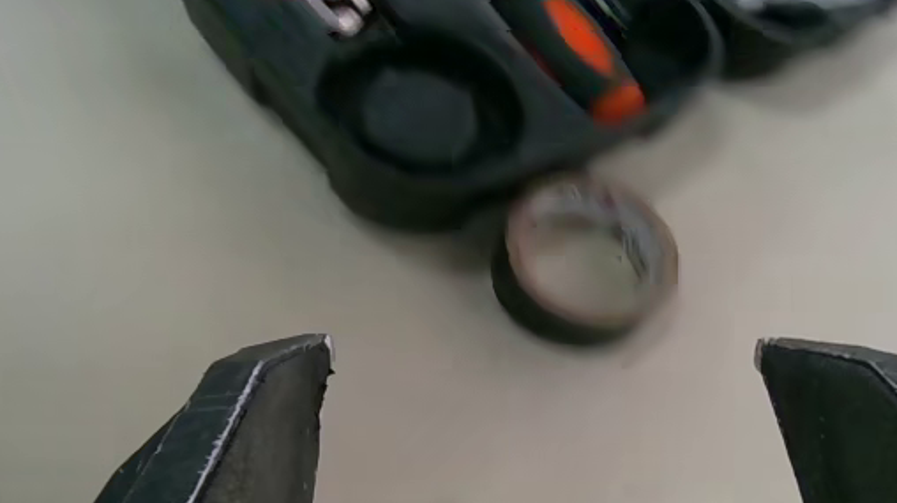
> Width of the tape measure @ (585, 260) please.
5.2 centimeters
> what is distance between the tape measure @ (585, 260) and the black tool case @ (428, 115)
6.1 centimeters
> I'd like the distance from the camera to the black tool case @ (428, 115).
19.8 centimeters
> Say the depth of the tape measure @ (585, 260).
19.9 centimeters
